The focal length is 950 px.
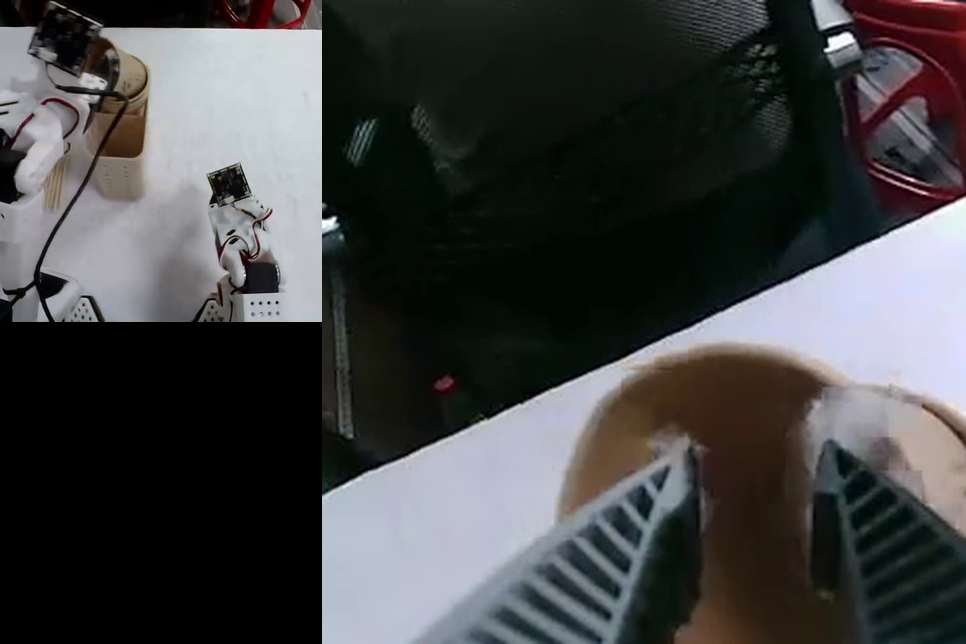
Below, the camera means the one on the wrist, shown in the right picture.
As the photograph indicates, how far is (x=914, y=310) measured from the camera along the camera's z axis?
0.473 m

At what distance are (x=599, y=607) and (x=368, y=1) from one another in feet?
2.094

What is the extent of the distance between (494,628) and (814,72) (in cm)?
64.9

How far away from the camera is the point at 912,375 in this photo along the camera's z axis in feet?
1.485

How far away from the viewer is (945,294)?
473 millimetres

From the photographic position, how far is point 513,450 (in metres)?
0.505

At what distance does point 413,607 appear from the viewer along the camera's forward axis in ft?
1.514

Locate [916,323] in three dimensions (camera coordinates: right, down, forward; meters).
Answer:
(0.137, 0.001, 0.469)

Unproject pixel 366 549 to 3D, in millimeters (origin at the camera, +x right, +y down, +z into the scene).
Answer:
(-136, 112, 493)

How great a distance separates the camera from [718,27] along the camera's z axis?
718 mm

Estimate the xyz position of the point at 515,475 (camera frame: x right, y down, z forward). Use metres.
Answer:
(-0.065, 0.078, 0.494)

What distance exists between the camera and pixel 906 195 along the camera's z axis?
4.612 ft

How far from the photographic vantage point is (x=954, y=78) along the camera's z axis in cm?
124.7

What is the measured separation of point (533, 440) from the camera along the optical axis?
0.504 m

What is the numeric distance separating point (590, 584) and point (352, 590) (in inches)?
15.98
